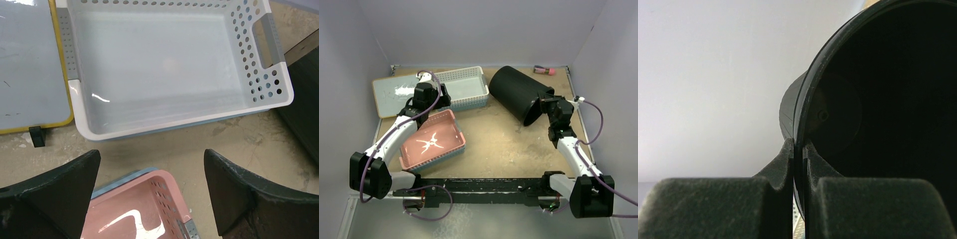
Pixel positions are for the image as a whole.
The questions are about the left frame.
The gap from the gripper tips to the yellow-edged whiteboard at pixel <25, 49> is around 27.5 cm.
